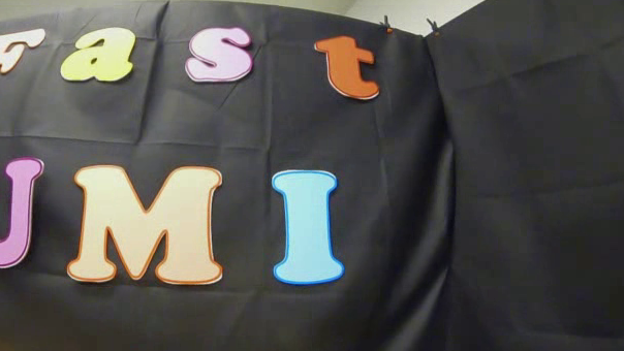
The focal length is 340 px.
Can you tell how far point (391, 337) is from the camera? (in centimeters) 81.3 cm
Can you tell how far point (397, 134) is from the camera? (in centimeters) 99.2 cm
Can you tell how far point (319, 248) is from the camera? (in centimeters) 78.5 cm
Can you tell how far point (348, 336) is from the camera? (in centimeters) 73.9 cm
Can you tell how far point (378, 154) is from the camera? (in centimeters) 94.3 cm
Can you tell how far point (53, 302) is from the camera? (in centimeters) 52.3 cm
